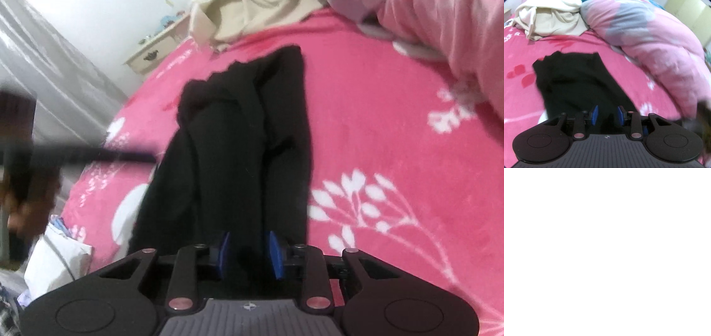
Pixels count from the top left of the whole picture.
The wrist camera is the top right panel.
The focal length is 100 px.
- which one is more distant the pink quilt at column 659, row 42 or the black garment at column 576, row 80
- The pink quilt.
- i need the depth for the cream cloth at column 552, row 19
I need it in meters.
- 0.312 m.
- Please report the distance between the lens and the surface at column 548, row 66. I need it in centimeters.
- 21.4 cm.
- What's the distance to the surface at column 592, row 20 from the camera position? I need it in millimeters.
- 361 mm.
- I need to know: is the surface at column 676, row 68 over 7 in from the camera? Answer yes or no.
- Yes.
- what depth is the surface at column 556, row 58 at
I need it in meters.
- 0.229 m.
